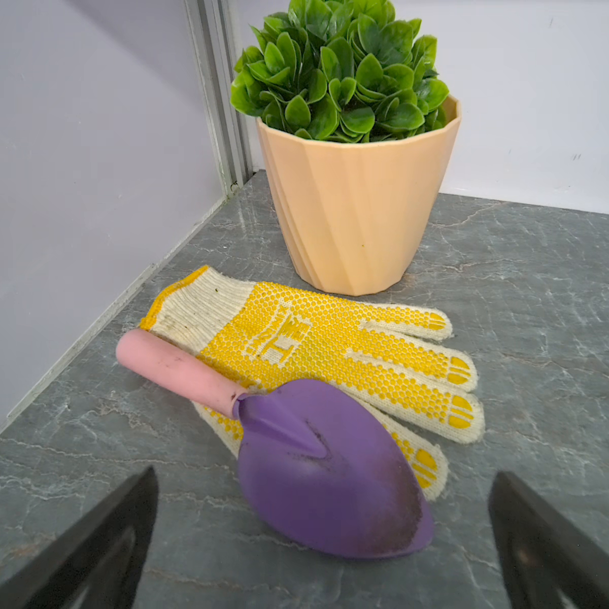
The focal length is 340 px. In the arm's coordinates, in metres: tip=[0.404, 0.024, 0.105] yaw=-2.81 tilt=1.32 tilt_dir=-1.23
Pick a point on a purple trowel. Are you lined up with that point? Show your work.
Purple trowel: pixel (327, 478)
Going straight down, the gripper lands at: (316, 586)
Offset right in the image ≈ 0.006 m
Offset up in the image ≈ 0.035 m
Image right, in the arm's axes = (cos(yaw), sin(yaw)) = (cos(-2.81), sin(-2.81)) = (-0.946, -0.326)
Image up, in the arm's axes = (-sin(yaw), cos(yaw)) = (0.326, -0.946)
Move = offset right · image right + offset up · image up = 0.006 · (-0.946, -0.326) + 0.035 · (0.326, -0.946) = (0.006, -0.035) m
Goal = tip + move = (0.404, 0.024) + (0.006, -0.035) = (0.410, -0.011) m
Distance to move = √(0.006² + (-0.035)²) = 0.036 m
Lined up (within 0.02 m)? 0.036 ≥ 0.02, so no
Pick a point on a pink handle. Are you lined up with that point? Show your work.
Pink handle: pixel (158, 360)
Going straight down, the gripper lands at: (316, 586)
Offset right in the image ≈ -0.099 m
Offset up in the image ≈ 0.104 m
Image right, in the arm's axes = (cos(yaw), sin(yaw)) = (cos(-2.81), sin(-2.81)) = (-0.946, -0.326)
Image up, in the arm's axes = (-sin(yaw), cos(yaw)) = (0.326, -0.946)
Move = offset right · image right + offset up · image up = -0.099 · (-0.946, -0.326) + 0.104 · (0.326, -0.946) = (0.128, -0.066) m
Goal = tip + move = (0.404, 0.024) + (0.128, -0.066) = (0.532, -0.042) m
Distance to move = √(0.128² + (-0.066)²) = 0.144 m
Lined up (within 0.02 m)? 0.144 ≥ 0.02, so no
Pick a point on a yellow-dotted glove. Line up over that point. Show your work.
Yellow-dotted glove: pixel (273, 335)
Going straight down, the gripper lands at: (316, 586)
Offset right in the image ≈ -0.029 m
Offset up in the image ≈ 0.135 m
Image right, in the arm's axes = (cos(yaw), sin(yaw)) = (cos(-2.81), sin(-2.81)) = (-0.946, -0.326)
Image up, in the arm's axes = (-sin(yaw), cos(yaw)) = (0.326, -0.946)
Move = offset right · image right + offset up · image up = -0.029 · (-0.946, -0.326) + 0.135 · (0.326, -0.946) = (0.071, -0.118) m
Goal = tip + move = (0.404, 0.024) + (0.071, -0.118) = (0.475, -0.094) m
Distance to move = √(0.071² + (-0.118)²) = 0.138 m
Lined up already (within 0.02 m)? 0.138 ≥ 0.02, so no
